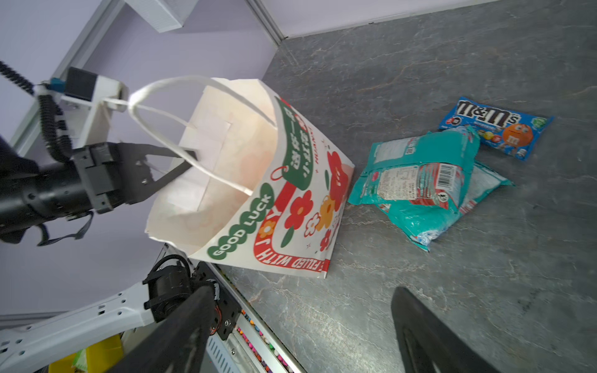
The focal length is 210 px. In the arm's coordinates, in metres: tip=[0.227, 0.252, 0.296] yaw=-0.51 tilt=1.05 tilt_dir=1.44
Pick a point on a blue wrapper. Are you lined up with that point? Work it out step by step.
Blue wrapper: at (508, 130)
Spot straight below the gripper: (402, 293)
Offset right in the image ≈ 0.183 m
Offset up in the image ≈ 0.192 m
Image right, in the arm's axes = (cos(yaw), sin(yaw)) = (cos(-0.51), sin(-0.51)) = (0.873, -0.488)
Image up, in the arm's axes = (-sin(yaw), cos(yaw)) = (0.488, 0.873)
Move = offset right · image right + offset up · image up = 0.183 · (0.873, -0.488) + 0.192 · (0.488, 0.873) = (0.253, 0.078) m
New position = tip + move = (0.227, 0.252) + (0.253, 0.078) = (0.480, 0.330) m
Distance to move = √(0.253² + 0.078²) = 0.265 m
Lined up (within 0.02 m)? 0.265 ≥ 0.02, so no
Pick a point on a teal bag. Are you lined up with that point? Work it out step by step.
Teal bag: at (417, 171)
Spot straight below the gripper: (402, 293)
Offset right in the image ≈ 0.060 m
Offset up in the image ≈ 0.143 m
Image right, in the arm's axes = (cos(yaw), sin(yaw)) = (cos(-0.51), sin(-0.51)) = (0.873, -0.488)
Image up, in the arm's axes = (-sin(yaw), cos(yaw)) = (0.488, 0.873)
Move = offset right · image right + offset up · image up = 0.060 · (0.873, -0.488) + 0.143 · (0.488, 0.873) = (0.122, 0.096) m
New position = tip + move = (0.227, 0.252) + (0.122, 0.096) = (0.349, 0.348) m
Distance to move = √(0.122² + 0.096²) = 0.155 m
Lined up (within 0.02 m)? 0.155 ≥ 0.02, so no
